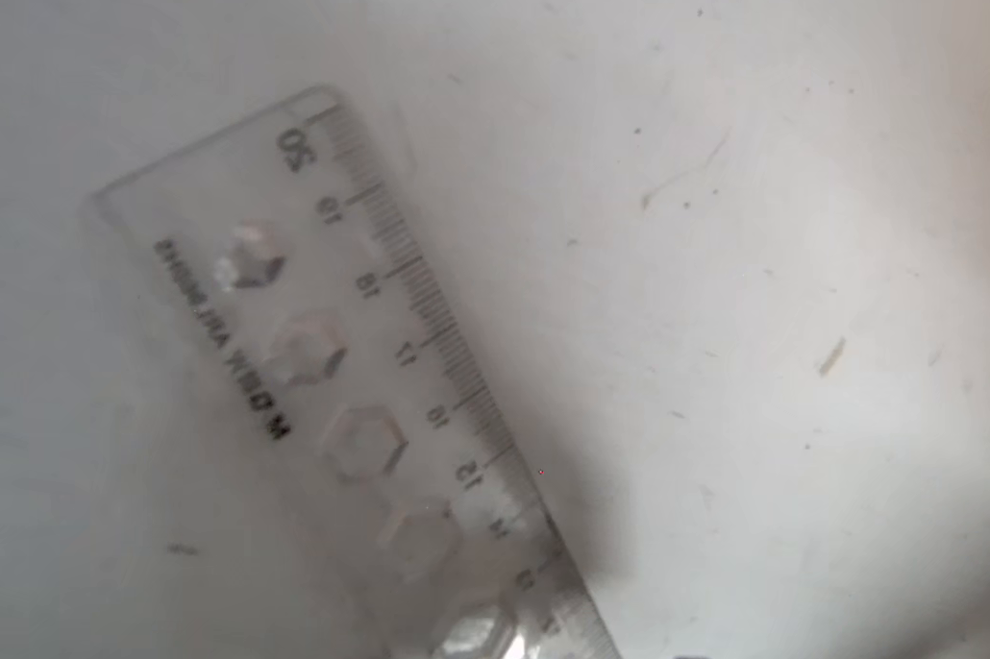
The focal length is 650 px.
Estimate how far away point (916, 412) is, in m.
0.12
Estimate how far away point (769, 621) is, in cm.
12.1
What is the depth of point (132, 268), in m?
0.07
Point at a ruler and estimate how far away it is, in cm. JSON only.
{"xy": [266, 234], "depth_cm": 7.6}
